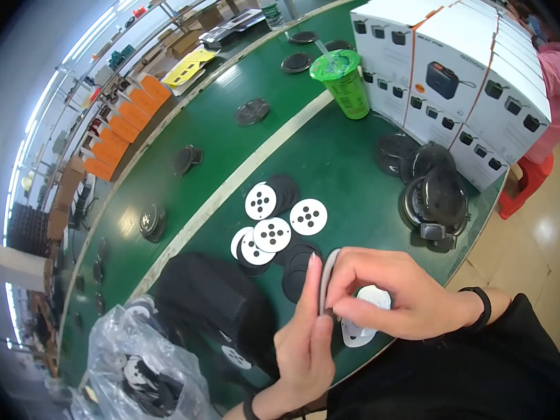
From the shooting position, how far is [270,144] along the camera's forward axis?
430 millimetres

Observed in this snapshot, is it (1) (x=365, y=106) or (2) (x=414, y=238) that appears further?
(1) (x=365, y=106)

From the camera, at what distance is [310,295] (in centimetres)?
14.7

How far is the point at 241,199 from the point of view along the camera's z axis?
0.42 m

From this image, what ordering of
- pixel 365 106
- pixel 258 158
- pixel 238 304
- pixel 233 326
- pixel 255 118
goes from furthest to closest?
pixel 255 118
pixel 258 158
pixel 365 106
pixel 238 304
pixel 233 326

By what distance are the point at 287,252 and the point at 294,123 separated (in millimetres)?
268

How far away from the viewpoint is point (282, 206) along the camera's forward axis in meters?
0.36

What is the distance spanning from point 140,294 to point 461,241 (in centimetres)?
72.0

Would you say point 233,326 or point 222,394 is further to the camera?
point 222,394

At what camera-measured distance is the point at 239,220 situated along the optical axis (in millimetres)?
403

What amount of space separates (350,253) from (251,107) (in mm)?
468

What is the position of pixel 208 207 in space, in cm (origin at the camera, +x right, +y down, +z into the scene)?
(-15.3, -0.7, 43.9)

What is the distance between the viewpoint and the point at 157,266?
1.466ft

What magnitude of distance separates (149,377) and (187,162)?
52.8 centimetres

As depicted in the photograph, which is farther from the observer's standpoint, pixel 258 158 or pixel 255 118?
pixel 255 118

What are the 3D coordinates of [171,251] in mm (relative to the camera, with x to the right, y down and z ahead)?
(-249, 93, 442)

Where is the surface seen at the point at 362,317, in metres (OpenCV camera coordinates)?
(0.055, 0.071, 0.122)

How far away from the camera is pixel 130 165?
63.0 cm

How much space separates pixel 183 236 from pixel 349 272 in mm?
403

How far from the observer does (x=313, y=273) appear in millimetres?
150

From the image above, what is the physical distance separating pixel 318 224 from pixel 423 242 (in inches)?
6.99

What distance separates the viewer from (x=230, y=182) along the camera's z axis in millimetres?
436

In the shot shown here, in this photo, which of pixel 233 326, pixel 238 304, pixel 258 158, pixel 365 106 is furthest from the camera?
pixel 258 158
